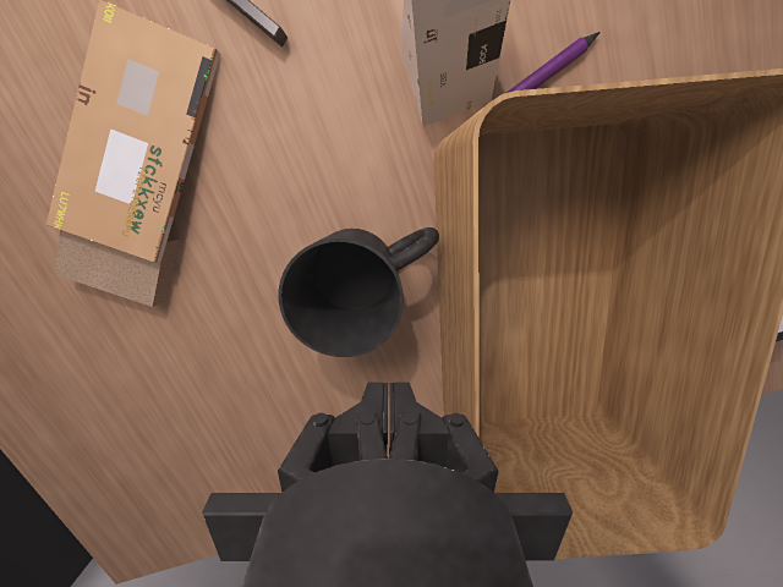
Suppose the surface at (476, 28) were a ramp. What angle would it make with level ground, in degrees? 62
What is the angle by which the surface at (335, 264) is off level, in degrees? 0
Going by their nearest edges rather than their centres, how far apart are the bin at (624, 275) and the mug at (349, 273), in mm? 4
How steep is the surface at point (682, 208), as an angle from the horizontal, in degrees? 90
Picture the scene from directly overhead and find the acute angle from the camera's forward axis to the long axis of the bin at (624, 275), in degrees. 3
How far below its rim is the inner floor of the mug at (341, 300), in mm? 75
